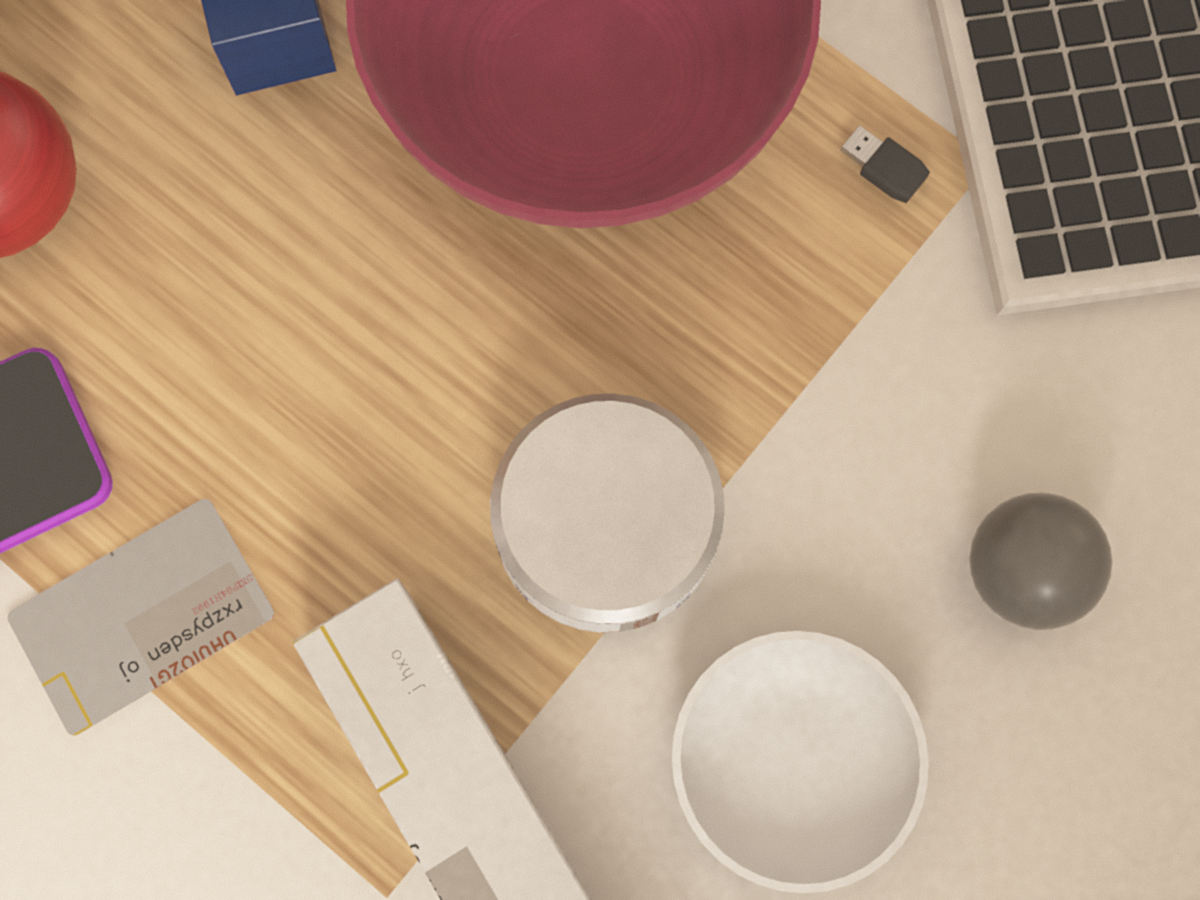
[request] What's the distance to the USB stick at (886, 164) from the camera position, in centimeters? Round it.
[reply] 60 cm
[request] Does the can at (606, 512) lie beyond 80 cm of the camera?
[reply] No
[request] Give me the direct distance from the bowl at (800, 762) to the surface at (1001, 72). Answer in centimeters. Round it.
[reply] 28 cm
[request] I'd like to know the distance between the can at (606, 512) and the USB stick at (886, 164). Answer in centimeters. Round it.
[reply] 19 cm
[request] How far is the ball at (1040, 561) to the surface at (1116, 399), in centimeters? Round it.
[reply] 10 cm
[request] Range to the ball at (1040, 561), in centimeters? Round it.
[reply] 52 cm
